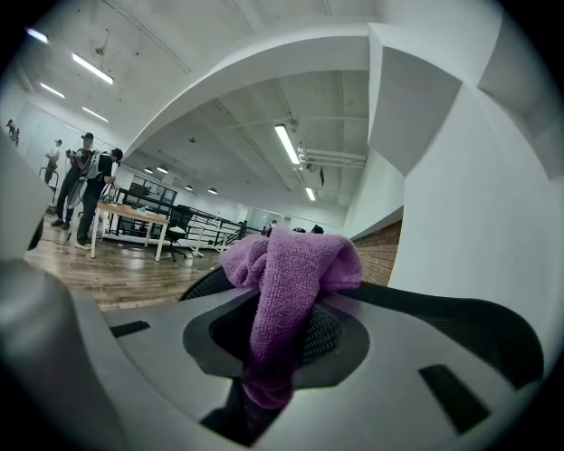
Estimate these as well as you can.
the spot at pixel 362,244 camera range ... 180.6 centimeters
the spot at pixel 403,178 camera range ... 56.9 centimeters
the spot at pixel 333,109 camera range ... 167.7 centimeters
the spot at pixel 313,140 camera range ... 262.6 centimeters
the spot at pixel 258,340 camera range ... 7.4 centimeters
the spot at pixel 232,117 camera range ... 246.6 centimeters
